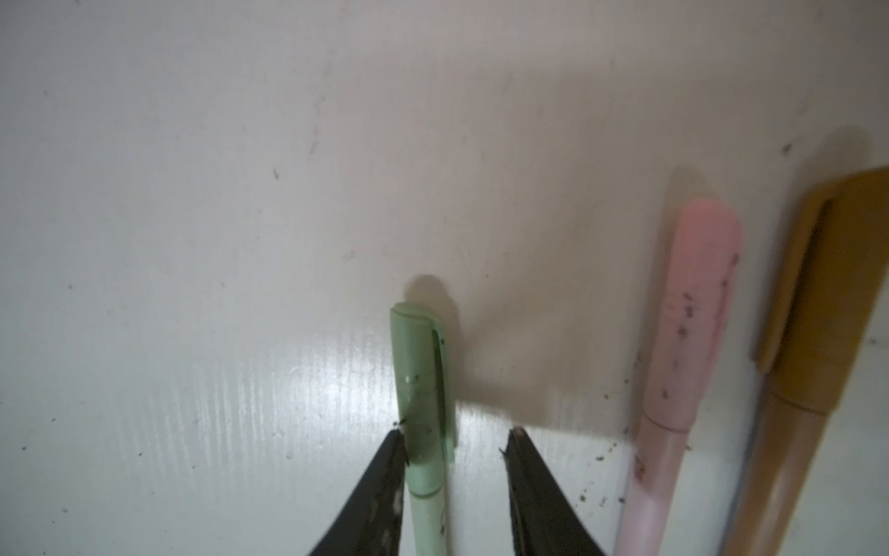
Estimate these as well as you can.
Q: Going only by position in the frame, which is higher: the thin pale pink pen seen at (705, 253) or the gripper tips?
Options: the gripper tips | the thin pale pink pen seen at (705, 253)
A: the thin pale pink pen seen at (705, 253)
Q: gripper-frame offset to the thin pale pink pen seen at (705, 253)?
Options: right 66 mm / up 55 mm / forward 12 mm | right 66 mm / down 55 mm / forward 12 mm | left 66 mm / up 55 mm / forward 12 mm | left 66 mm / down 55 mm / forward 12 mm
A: right 66 mm / up 55 mm / forward 12 mm
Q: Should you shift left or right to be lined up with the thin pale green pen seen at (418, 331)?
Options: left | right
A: left
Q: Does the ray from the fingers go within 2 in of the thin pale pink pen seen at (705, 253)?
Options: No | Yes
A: No
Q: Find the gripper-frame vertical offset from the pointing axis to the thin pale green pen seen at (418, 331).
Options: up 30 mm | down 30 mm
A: up 30 mm
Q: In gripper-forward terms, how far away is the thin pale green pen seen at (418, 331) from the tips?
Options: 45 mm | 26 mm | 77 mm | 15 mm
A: 15 mm
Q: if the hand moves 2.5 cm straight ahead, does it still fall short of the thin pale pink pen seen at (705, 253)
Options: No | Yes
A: No
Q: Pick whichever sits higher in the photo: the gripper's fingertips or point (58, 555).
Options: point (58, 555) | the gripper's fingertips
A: the gripper's fingertips
